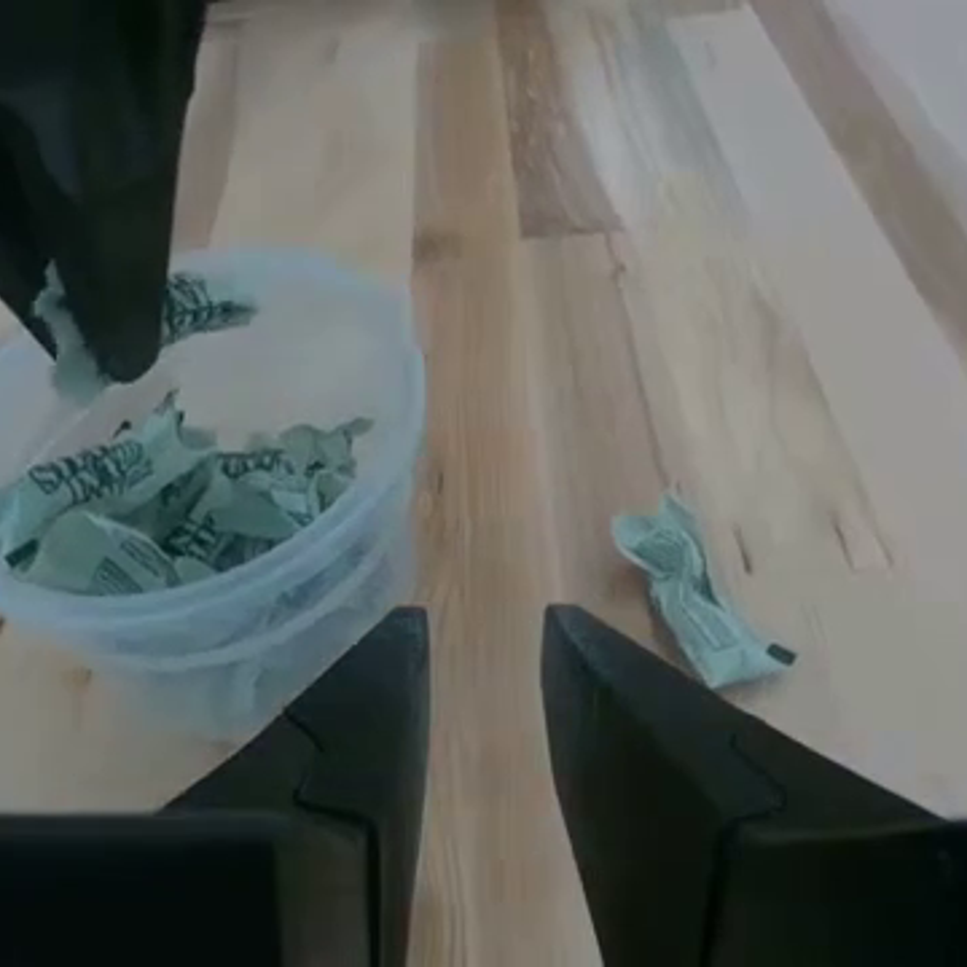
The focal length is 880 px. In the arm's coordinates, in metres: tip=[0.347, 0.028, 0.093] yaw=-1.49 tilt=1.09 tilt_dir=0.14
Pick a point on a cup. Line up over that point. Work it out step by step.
Cup: at (253, 605)
Where the gripper would land: (506, 904)
Error right in the picture ≈ -0.040 m
Error up in the picture ≈ 0.028 m
Picture right, in the arm's axes = (cos(yaw), sin(yaw)) = (cos(-1.49), sin(-1.49)) = (0.081, -0.997)
Picture up, in the arm's axes = (-sin(yaw), cos(yaw)) = (0.997, 0.081)
Move = error right × picture right + error up × picture up = -0.040 × (0.081, -0.997) + 0.028 × (0.997, 0.081) = (0.025, 0.042) m
Goal = tip + move = (0.347, 0.028) + (0.025, 0.042) = (0.372, 0.070) m
Distance to move = √(0.025² + 0.042²) = 0.049 m
Already lined up (within 0.02 m)? 0.049 ≥ 0.02, so no
